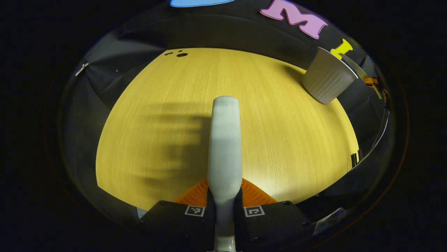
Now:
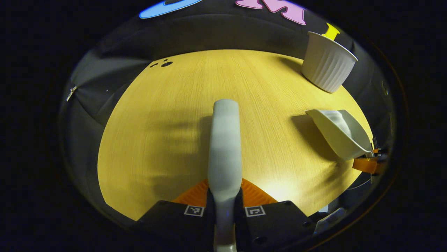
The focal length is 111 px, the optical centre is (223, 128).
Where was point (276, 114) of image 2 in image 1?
[274, 114]
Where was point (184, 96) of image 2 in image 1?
[200, 87]
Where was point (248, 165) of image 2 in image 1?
[250, 149]
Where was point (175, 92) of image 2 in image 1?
[191, 83]
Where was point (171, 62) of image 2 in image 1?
[186, 54]
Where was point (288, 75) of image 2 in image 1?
[289, 83]
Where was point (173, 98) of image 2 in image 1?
[189, 88]
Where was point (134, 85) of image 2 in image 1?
[147, 70]
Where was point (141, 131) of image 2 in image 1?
[155, 112]
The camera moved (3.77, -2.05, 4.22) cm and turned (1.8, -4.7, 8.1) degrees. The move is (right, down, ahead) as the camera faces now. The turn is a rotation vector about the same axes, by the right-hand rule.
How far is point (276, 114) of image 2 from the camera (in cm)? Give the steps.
Match in image 1: (274, 114)
Lens distortion: too large to triangulate
Depth ≈ 21.6 cm
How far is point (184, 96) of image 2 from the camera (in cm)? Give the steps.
Match in image 1: (200, 87)
Lens distortion: too large to triangulate
Depth ≈ 25.4 cm
